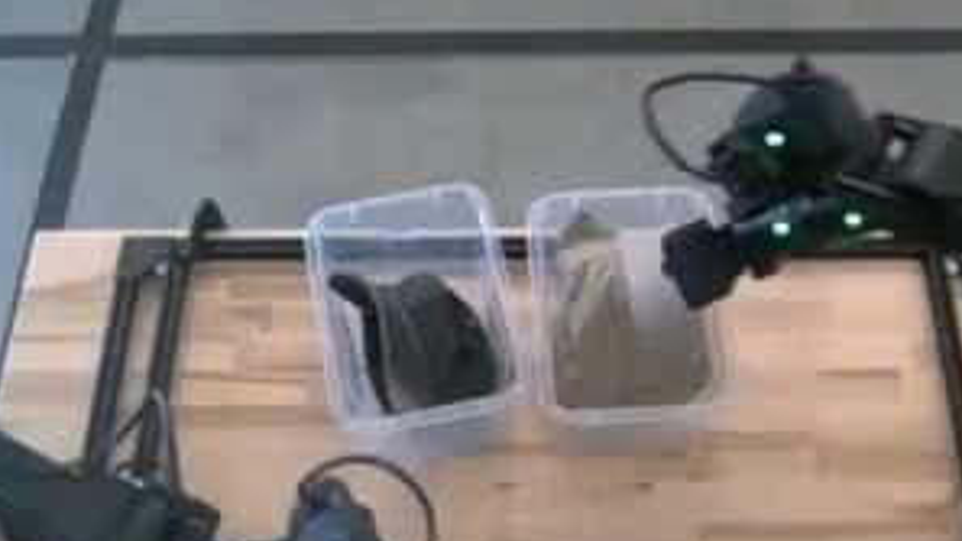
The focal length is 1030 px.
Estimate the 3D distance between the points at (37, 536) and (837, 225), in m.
0.705
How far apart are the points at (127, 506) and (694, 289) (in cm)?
43.6
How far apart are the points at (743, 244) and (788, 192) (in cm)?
5.6
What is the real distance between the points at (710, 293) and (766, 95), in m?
0.148
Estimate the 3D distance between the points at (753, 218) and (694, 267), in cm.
7.2
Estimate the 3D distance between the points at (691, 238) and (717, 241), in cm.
2.8
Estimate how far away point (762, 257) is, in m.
0.815
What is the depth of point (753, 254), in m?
0.816
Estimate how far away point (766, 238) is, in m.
0.800
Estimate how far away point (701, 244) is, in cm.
77.7
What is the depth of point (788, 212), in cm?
77.9
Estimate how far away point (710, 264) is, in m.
0.780
